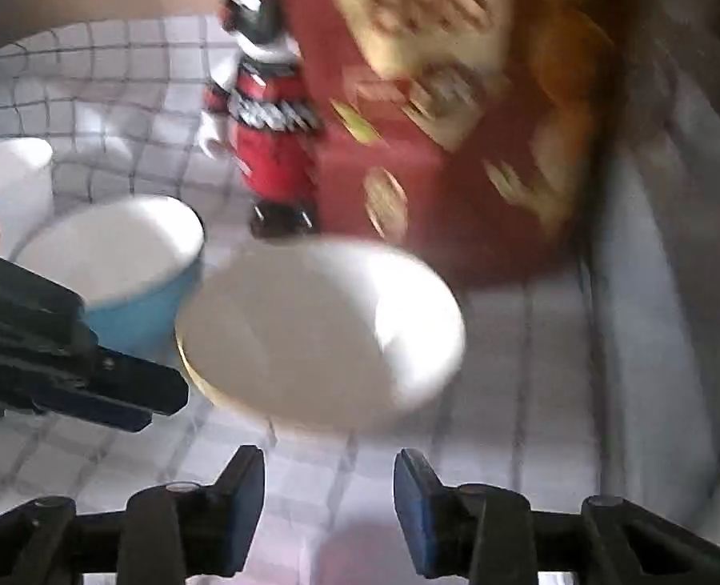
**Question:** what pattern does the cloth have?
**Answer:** a grid of dark lines on white

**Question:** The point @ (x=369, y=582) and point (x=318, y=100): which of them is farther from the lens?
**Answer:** point (x=318, y=100)

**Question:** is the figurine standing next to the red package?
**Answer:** yes, right beside it

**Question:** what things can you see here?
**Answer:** a few bowls, a small figurine, a big red package and black gripper parts on a cloth.

